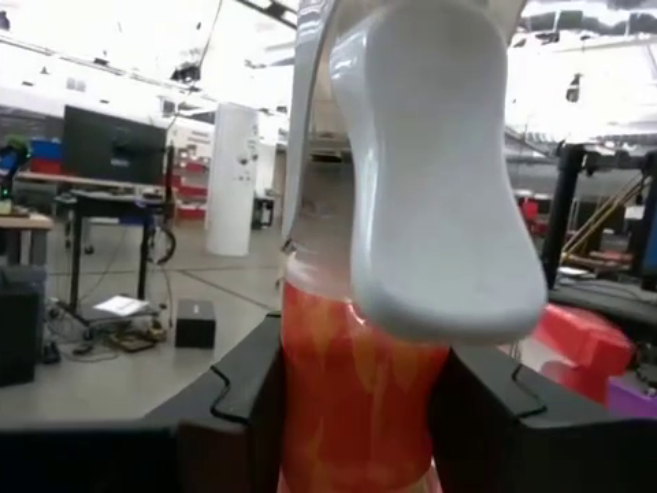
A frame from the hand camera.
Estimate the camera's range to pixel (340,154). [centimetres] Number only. 7.9
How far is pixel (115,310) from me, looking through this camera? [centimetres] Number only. 321.9
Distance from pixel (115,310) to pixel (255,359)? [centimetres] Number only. 354.1
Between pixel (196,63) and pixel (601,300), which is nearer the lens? pixel (601,300)
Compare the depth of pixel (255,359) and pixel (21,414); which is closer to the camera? pixel (255,359)
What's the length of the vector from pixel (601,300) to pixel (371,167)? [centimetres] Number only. 124.7
